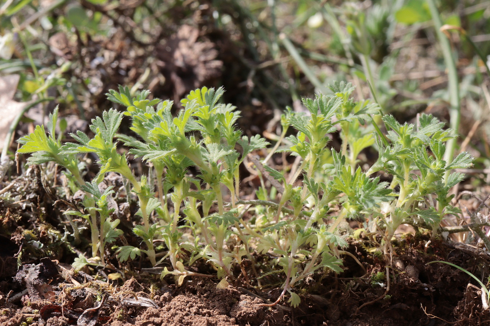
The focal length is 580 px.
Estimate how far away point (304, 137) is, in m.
0.169
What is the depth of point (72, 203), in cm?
19.0
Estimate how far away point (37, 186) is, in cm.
19.4
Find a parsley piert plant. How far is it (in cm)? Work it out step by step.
Location: (214, 182)
Opposite edges: (18, 151), (461, 178)
Span in the image = √((461 - 18)² + (178 - 151)²) = 444 px
Physical span ≈ 13.0 cm
Distance from the camera = focal length × physical span / span in the image = 580 × 13.0 / 444 = 17.0 cm
